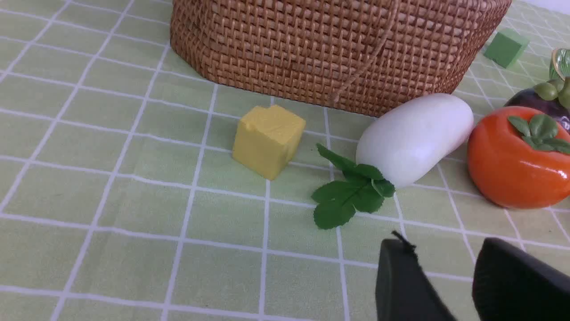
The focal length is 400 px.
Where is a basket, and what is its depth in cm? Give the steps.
Location: (353, 56)
Edge pixels: (182, 58), (474, 58)
Apparent span = 474 - 182 = 292 px
True span ≈ 24.6 cm
Distance from the camera = focal length · true span / apparent span = 400 · 24.6 / 292 = 33.7 cm
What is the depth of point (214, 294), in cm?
20.9
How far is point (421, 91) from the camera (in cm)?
33.3
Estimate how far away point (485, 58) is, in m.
0.526
